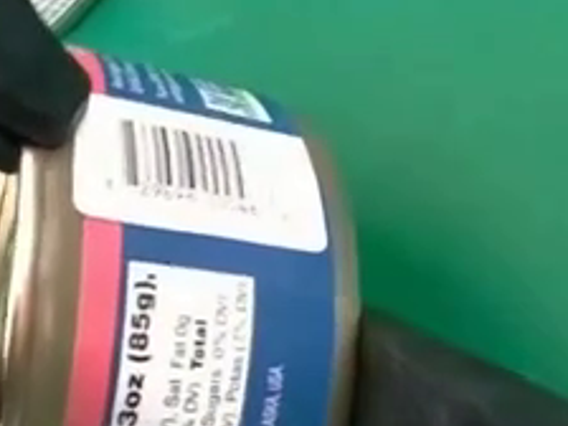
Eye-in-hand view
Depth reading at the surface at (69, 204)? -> 9.2 centimeters
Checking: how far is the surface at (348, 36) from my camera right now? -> 18.8 centimeters
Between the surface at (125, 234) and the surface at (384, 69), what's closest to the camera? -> the surface at (125, 234)
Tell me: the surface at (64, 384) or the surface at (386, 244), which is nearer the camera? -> the surface at (64, 384)
